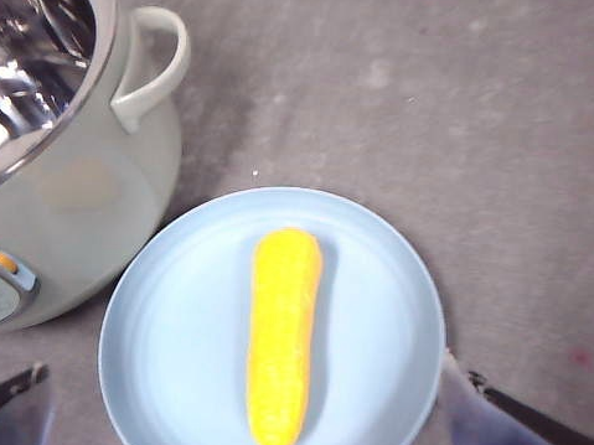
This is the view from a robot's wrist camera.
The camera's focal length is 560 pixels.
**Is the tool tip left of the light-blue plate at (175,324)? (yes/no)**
No.

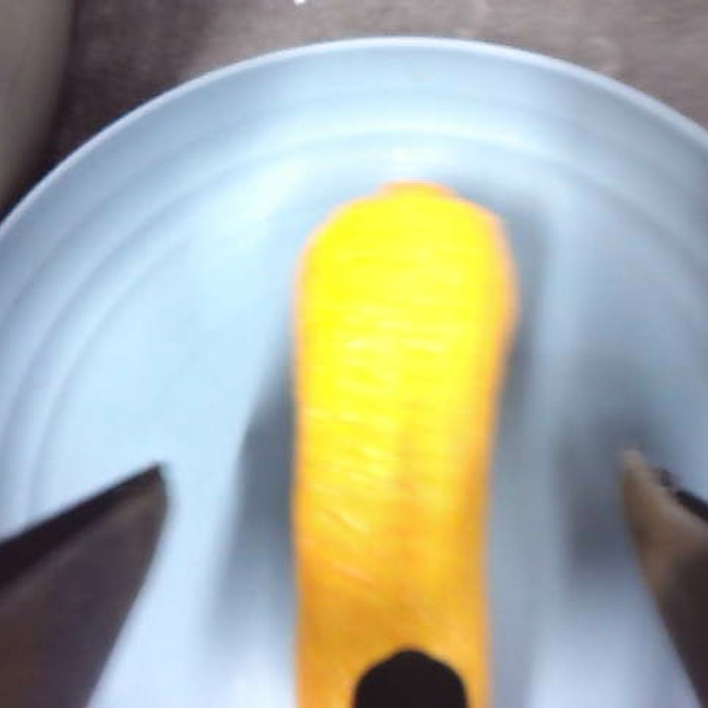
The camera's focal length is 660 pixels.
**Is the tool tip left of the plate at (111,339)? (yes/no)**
No.

